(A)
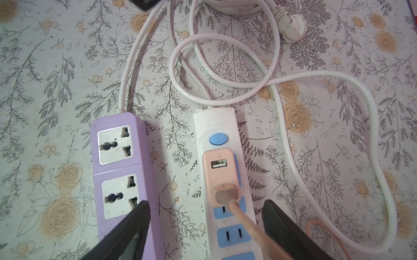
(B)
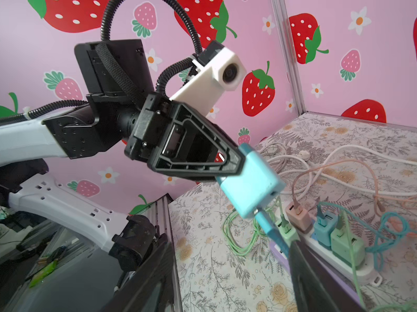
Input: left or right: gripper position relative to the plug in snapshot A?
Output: Left.
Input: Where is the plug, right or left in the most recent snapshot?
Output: Right.
